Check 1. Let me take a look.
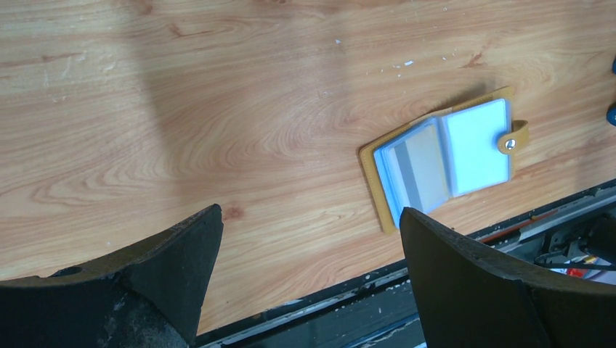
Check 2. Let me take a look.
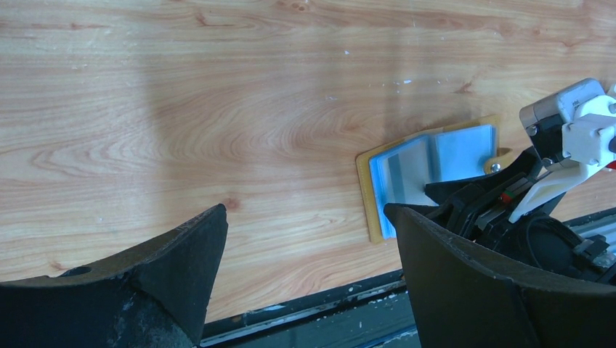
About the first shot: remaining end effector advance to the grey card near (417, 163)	4.6 inches.
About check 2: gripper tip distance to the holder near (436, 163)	8.4 inches.
